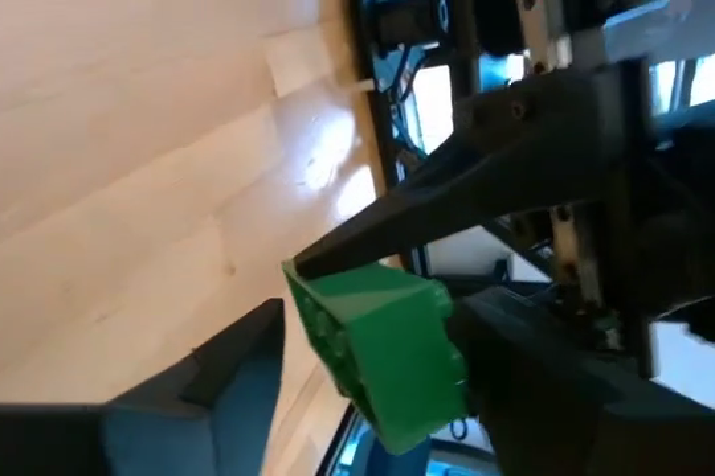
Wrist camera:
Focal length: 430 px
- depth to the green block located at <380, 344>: 8.7 cm.
